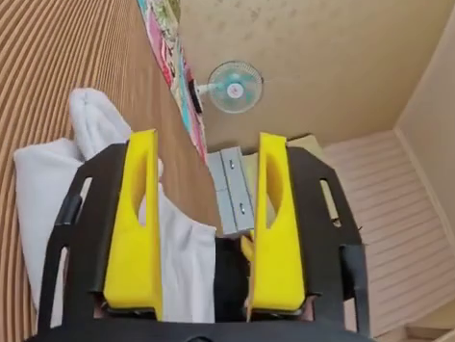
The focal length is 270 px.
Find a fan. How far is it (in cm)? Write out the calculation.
Location: (235, 87)
Edge pixels: (215, 106), (254, 67)
Apparent size = sqrt((254 - 215)^2 + (106 - 67)^2) = 55 px
Physical size: about 39.6 cm
Depth = focal length * physical size / apparent size = 270 * 39.6 / 55 = 194.4 cm
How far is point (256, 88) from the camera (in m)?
1.935
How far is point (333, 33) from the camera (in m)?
2.027
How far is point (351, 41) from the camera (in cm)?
211.8
